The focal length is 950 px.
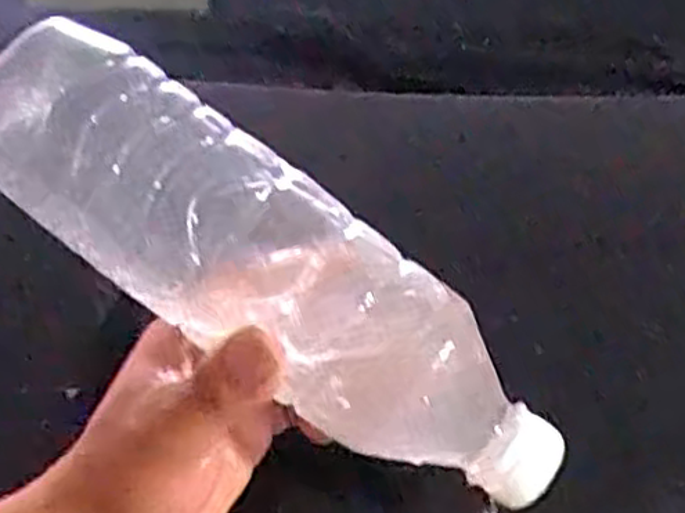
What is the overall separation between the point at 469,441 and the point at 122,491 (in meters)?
0.12

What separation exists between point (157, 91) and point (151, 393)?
10.6 cm

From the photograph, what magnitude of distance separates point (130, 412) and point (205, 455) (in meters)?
0.04

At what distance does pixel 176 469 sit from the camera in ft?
1.08

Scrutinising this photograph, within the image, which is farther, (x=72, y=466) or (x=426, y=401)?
(x=72, y=466)

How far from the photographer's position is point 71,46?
0.33 m

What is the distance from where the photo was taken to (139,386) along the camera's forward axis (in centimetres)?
34.9

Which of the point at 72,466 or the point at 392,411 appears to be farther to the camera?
the point at 72,466

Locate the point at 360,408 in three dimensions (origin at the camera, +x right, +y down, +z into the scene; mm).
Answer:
(6, 51, 316)

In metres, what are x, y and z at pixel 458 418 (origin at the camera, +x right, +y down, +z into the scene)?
(0.040, 0.056, 0.329)

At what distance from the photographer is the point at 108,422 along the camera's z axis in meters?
0.35

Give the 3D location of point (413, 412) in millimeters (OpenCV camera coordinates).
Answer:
(24, 53, 320)

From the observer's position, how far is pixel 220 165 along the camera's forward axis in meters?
0.33

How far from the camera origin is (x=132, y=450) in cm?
33.6

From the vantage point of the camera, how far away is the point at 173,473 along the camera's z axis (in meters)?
0.33

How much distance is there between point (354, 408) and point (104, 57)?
0.469 feet

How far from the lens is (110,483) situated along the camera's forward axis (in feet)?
1.11

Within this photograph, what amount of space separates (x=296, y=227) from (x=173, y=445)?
0.09m

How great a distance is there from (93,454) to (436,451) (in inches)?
4.89

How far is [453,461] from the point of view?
0.34 meters
